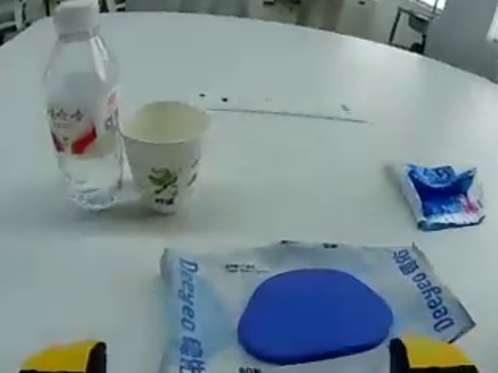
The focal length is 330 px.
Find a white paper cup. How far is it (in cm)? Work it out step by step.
Pixel: (165, 130)
Edge pixels: (147, 204), (171, 101)
Size in pixels = sqrt((171 - 147)**2 + (204 - 101)**2) = 106 px
Actual size ~ 9.1 cm
Depth = focal length * actual size / size in pixels = 330 * 9.1 / 106 = 28.3 cm
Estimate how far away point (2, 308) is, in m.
0.189
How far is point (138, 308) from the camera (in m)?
0.218
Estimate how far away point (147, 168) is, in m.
0.248
